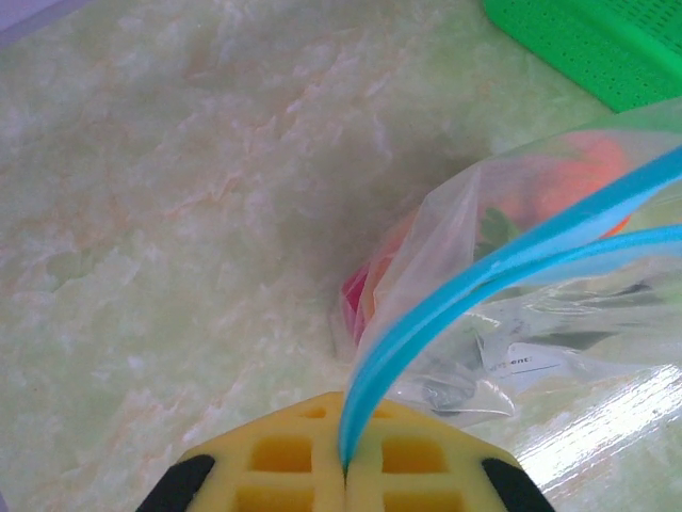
Point (x=327, y=354) — depth? No need to be exact. Tell me briefly.
Depth: 33 centimetres.
Let me check the distance from point (x=574, y=80) to point (x=327, y=354). No need to be exact. Tell me briefly.
Just about 30 centimetres.
distance from camera to point (x=368, y=142)? No need to be exact. Tell me briefly.
Roughly 35 centimetres from the viewpoint.
